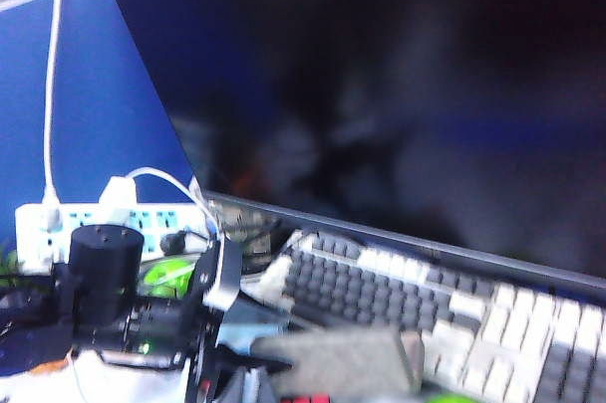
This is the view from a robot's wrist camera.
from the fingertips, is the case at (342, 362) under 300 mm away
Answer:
no
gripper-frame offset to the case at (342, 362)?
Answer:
51 mm right / 278 mm down / 220 mm forward
